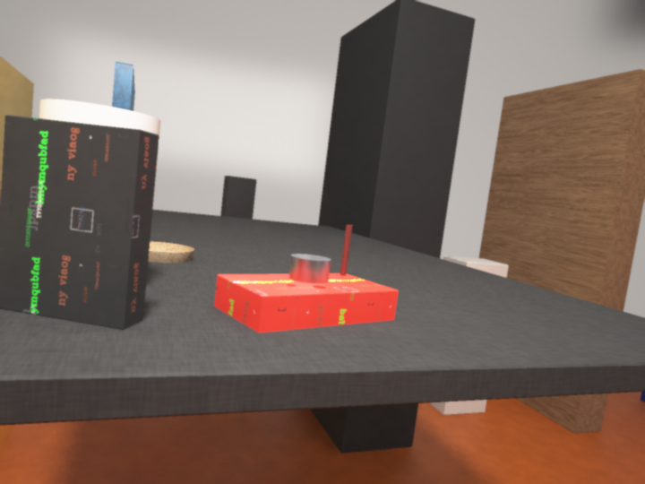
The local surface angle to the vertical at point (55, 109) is 0°.
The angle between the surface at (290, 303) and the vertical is 0°.
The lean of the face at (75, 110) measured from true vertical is 0°.
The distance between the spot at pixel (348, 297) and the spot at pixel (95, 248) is 23.2 cm.
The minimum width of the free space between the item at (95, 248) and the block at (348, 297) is 8.1 cm.
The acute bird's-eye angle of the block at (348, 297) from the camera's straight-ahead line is 52°.
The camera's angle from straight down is 84°.
